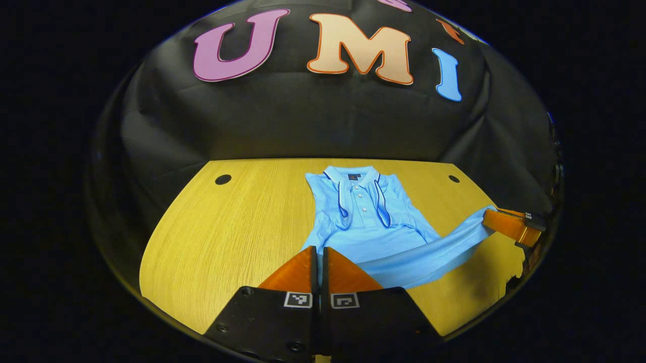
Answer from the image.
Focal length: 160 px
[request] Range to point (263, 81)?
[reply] I'd estimate 0.331 metres.
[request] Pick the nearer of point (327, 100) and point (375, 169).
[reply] Point (327, 100).
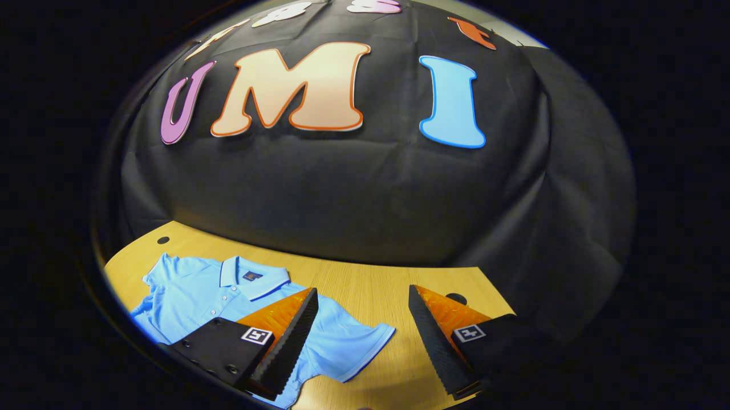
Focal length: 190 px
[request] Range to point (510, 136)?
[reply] I'd estimate 0.327 metres.
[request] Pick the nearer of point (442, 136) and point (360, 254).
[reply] Point (442, 136).
